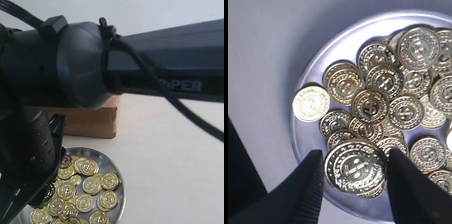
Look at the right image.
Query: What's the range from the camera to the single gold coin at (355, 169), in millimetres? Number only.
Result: 116
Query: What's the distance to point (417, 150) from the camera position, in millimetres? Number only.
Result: 221
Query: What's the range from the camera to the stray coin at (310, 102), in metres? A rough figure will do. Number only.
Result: 0.20
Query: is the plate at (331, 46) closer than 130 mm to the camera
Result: No
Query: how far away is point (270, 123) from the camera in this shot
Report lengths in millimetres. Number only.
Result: 225
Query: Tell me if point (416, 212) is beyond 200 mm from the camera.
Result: No
